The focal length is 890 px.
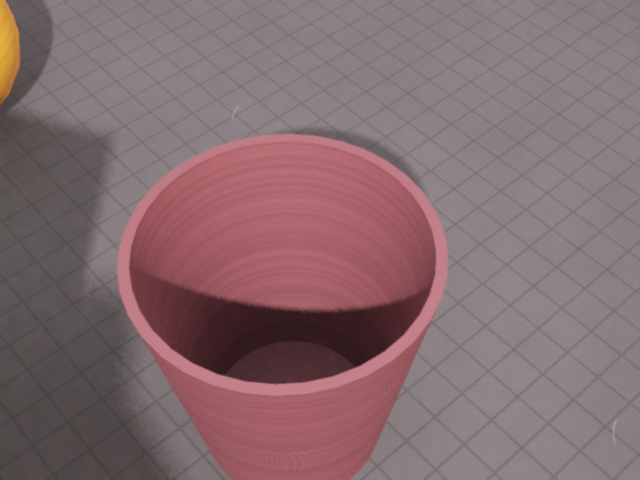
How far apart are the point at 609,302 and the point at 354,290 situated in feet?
0.34

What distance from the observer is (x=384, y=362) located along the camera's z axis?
21.1cm

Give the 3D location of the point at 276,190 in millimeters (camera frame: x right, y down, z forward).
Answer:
(-13, -15, 269)

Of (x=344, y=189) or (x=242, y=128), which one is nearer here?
(x=344, y=189)

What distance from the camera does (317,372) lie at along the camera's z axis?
0.31 meters

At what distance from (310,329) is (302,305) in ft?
0.04

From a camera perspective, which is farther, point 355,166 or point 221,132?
point 221,132

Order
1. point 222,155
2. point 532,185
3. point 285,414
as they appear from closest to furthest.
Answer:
1. point 285,414
2. point 222,155
3. point 532,185

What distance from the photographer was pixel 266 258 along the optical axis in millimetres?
287

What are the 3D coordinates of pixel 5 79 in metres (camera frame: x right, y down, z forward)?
(-0.129, -0.066, 0.368)

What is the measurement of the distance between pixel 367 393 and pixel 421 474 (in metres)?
0.08

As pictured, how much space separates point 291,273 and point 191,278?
0.04 meters

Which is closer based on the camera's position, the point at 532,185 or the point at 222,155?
the point at 222,155

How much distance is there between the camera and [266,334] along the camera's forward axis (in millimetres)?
311

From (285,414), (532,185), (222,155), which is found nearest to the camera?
(285,414)

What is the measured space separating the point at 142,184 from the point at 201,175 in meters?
0.12

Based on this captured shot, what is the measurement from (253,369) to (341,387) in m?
0.10

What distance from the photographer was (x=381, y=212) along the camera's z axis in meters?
0.26

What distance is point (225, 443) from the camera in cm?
24.8

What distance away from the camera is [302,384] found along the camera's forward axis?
0.21m

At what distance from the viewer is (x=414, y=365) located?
1.030ft

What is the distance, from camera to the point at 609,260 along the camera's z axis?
343 mm

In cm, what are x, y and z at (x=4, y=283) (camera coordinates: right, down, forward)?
(-11.9, 1.6, 33.7)
